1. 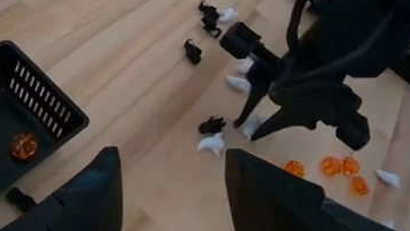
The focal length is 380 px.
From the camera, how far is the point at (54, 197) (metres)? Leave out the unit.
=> 0.070
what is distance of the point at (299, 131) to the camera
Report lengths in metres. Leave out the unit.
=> 0.516
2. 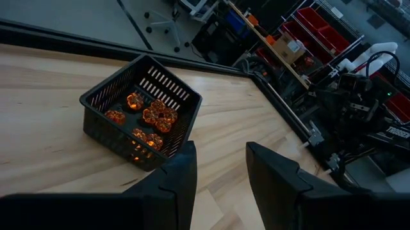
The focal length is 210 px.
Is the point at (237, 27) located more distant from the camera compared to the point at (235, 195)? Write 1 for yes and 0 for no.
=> 1
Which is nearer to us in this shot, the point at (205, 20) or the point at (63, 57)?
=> point at (63, 57)
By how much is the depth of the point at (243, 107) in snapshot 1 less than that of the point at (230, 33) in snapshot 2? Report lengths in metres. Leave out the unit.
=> 2.507
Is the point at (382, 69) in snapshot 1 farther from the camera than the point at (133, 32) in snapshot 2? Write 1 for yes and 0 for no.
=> 0
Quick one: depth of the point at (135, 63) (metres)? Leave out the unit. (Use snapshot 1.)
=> 0.449
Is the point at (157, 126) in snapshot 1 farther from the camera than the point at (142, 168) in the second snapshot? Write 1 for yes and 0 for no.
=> 1
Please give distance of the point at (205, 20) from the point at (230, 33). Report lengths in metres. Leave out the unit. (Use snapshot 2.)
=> 0.405
